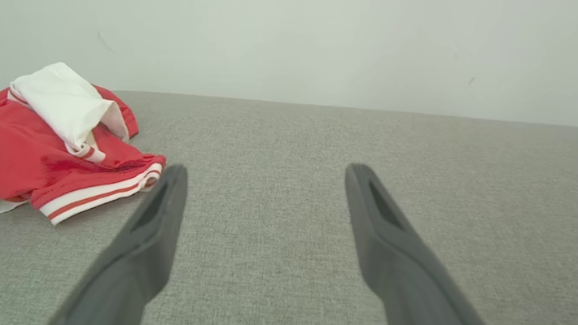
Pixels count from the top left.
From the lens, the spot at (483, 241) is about 0.279 metres away.
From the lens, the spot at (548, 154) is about 0.402 metres away.
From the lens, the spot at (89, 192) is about 0.267 metres away.
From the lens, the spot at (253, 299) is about 0.227 metres away.
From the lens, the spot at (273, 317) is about 0.219 metres away.
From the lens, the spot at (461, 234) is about 0.282 metres away.
